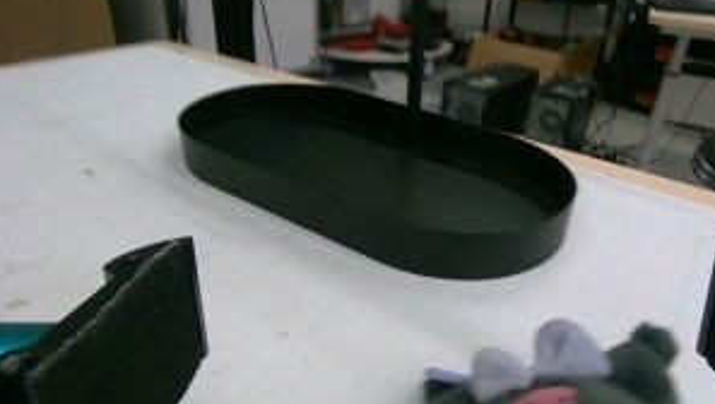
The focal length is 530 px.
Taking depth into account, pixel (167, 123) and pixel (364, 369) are 32.8 centimeters apart.
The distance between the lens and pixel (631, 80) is 228.0 centimeters.
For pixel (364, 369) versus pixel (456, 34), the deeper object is pixel (456, 34).
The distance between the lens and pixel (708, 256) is 29.9 centimeters.
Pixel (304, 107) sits 47.6 centimeters from the camera.
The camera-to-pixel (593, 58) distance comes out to 241.7 centimeters.
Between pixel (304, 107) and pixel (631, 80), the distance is 225.2 centimeters.
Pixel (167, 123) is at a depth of 46.5 centimeters.
